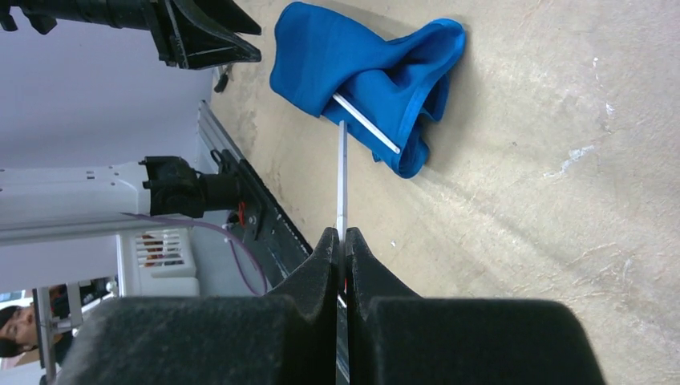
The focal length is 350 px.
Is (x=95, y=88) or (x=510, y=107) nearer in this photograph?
(x=510, y=107)

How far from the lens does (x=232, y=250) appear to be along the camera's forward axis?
2.126ft

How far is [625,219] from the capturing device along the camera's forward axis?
180 millimetres

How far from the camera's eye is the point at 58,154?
68.3cm

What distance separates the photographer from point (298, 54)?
387mm

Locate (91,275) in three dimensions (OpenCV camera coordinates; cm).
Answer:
(-78.2, 23.6, 105.3)

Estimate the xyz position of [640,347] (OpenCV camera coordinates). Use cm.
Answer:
(15.3, 7.8, 17.9)

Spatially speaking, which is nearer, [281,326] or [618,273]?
[281,326]

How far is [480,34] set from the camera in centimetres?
23.8

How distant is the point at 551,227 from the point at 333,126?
0.794 feet

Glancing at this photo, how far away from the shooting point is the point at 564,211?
0.668 ft

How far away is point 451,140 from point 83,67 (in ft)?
2.29

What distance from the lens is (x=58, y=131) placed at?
0.66 metres

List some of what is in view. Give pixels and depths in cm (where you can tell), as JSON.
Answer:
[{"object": "napkin", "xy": [353, 64], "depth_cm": 28.0}, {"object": "silver utensil", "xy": [342, 176]}]

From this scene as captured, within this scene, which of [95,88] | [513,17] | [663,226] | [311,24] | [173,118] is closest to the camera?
[663,226]

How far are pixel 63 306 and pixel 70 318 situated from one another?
46 millimetres

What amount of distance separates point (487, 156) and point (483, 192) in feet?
0.08

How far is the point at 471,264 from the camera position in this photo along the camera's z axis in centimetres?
25.6
